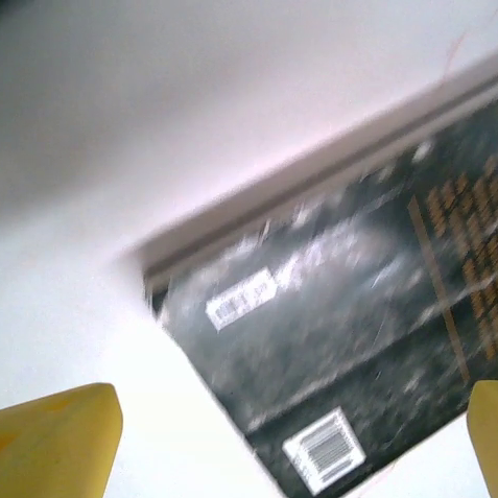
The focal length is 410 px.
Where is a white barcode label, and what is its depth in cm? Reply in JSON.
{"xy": [325, 451], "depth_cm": 18.9}
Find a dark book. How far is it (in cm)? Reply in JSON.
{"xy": [344, 329], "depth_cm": 17.1}
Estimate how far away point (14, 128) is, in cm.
12.6
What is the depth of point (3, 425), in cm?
7.3
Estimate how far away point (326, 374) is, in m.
0.175
